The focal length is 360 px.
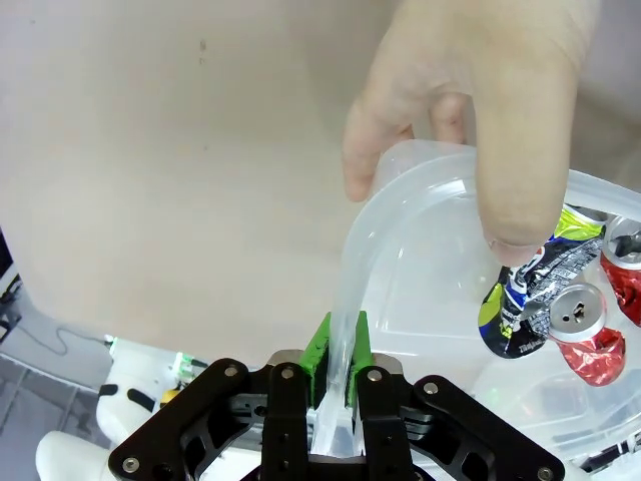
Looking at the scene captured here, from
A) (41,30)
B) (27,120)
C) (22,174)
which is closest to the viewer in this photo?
(41,30)

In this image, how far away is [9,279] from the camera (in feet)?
4.176

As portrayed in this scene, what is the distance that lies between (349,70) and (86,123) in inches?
9.85

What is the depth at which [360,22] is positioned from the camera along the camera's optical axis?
0.236 meters

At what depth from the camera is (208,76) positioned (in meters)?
0.264

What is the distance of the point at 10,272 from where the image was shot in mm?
1274

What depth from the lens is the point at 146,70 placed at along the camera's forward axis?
259 millimetres

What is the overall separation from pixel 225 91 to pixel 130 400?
52.4 cm

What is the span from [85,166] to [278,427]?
1.151 feet

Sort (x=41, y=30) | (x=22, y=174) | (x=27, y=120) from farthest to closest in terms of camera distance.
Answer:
(x=22, y=174) → (x=27, y=120) → (x=41, y=30)

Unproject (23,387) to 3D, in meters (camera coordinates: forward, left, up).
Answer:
(2.354, 2.751, -1.309)

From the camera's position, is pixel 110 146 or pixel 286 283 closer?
pixel 110 146

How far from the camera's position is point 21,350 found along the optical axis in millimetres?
2291

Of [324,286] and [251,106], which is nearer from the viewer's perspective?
[251,106]

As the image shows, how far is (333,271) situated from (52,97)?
348 mm

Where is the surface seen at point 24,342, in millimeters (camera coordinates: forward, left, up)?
(2188, 2427, -789)

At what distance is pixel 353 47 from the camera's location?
24.9 centimetres

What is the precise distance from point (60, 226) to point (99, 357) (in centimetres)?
231.1

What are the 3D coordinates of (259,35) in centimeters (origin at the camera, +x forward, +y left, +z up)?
(24.4, 4.7, 16.1)

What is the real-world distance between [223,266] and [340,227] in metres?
0.136

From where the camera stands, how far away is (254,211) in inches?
13.57

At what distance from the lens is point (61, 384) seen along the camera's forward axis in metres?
2.533
